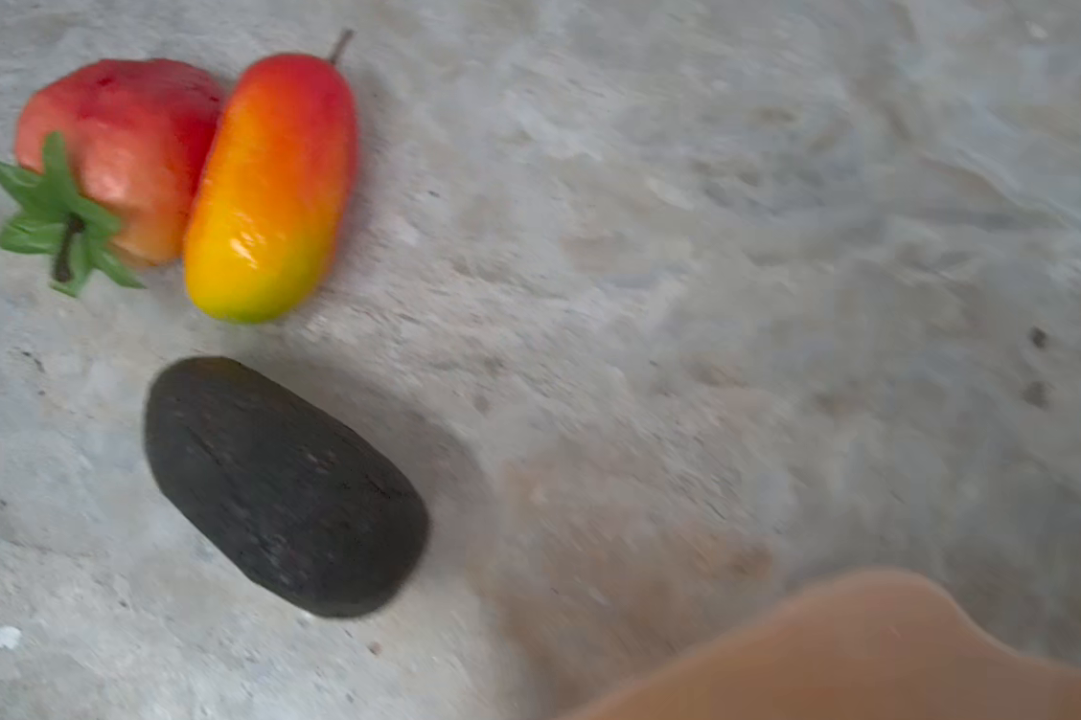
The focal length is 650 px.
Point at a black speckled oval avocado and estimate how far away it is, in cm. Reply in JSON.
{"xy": [288, 490], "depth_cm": 18.4}
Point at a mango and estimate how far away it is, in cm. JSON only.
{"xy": [282, 155], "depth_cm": 20.4}
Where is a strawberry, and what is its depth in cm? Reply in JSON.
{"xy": [116, 131], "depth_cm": 20.4}
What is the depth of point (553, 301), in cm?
22.9
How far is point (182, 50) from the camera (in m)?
0.25
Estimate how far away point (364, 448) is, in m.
0.20
